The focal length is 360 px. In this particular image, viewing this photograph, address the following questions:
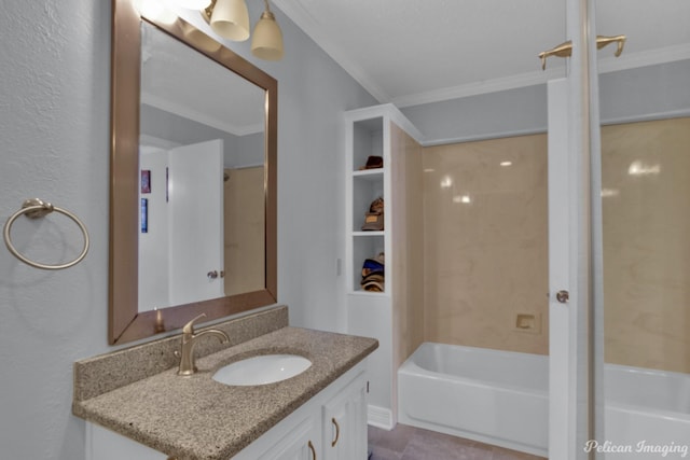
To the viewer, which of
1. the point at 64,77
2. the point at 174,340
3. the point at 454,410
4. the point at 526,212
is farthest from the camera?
the point at 526,212

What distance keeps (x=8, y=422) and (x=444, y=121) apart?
9.83ft

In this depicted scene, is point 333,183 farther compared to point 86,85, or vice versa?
point 333,183

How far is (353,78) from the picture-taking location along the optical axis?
8.35 ft

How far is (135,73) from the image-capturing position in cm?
113

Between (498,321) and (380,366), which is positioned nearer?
(380,366)

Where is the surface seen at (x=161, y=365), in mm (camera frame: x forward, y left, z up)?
(1164, 592, -438)

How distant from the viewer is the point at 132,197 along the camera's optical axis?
1111 millimetres

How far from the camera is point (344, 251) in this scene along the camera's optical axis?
2.41 m

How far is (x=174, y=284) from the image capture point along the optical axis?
49.9 inches

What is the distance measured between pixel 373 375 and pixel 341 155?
147 centimetres

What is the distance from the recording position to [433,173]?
307cm

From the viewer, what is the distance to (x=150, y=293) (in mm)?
1170

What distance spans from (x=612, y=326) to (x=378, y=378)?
1.85 m

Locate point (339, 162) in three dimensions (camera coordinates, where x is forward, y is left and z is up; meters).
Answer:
(2.36, 0.04, 0.44)

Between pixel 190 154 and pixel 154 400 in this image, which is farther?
pixel 190 154

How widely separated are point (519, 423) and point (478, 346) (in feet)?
2.72

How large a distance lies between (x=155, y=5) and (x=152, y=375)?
3.91ft

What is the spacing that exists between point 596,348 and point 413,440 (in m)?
1.80

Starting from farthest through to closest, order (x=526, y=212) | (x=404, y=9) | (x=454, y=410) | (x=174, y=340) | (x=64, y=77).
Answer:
(x=526, y=212)
(x=454, y=410)
(x=404, y=9)
(x=174, y=340)
(x=64, y=77)

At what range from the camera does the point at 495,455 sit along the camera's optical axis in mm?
2047

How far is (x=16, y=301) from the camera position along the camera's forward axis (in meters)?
0.88

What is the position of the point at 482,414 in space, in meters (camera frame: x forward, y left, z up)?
(2.16, -0.82, -1.10)
